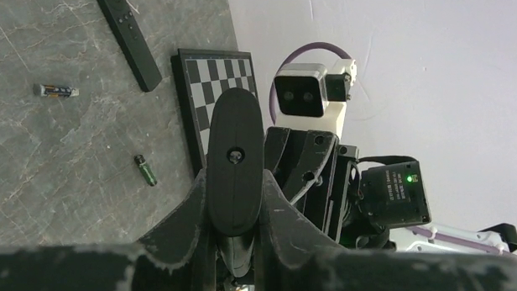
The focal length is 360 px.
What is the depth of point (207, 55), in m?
0.595
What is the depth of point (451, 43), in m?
0.698
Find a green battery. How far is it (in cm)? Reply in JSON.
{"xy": [139, 160], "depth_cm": 42.6}
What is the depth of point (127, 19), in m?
0.423
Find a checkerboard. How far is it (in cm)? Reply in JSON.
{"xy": [211, 71], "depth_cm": 60.1}
